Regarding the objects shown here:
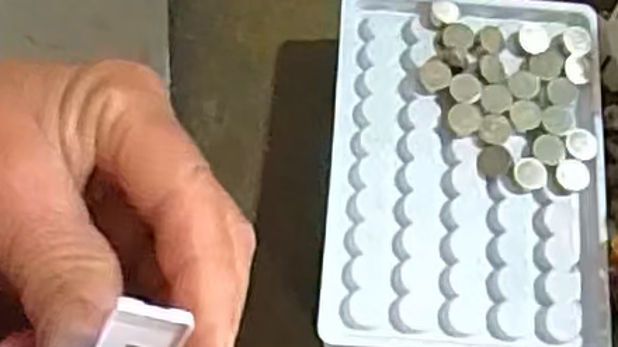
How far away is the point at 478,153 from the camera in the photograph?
30.5 centimetres

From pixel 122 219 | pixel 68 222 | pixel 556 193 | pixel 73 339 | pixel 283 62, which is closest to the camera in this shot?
pixel 73 339

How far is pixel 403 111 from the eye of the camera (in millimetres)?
313

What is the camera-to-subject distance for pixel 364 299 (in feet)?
0.949

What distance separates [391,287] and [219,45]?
0.431 ft

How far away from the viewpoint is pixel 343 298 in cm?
29.0

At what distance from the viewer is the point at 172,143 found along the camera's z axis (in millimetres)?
246

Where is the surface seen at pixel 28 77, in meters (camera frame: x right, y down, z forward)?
(-0.079, -0.027, 0.257)

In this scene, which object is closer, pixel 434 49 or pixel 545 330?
pixel 545 330

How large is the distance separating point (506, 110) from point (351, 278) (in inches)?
3.16

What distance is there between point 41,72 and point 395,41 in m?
0.127

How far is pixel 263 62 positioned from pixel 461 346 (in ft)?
0.461

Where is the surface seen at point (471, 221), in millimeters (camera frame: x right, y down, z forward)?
(55, 16, 300)

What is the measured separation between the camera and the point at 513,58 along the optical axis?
314mm

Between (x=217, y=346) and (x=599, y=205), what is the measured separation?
0.487 ft

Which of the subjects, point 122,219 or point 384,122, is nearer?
point 122,219

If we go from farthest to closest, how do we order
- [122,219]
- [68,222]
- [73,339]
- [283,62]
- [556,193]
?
1. [283,62]
2. [556,193]
3. [122,219]
4. [68,222]
5. [73,339]

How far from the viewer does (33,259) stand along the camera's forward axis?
0.230 m

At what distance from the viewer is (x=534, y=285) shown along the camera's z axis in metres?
0.292

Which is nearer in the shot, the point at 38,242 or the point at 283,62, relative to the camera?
the point at 38,242

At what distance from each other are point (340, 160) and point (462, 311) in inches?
2.63

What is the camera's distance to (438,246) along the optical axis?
29.8cm

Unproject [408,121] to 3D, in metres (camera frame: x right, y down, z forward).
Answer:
(0.035, -0.018, 0.312)
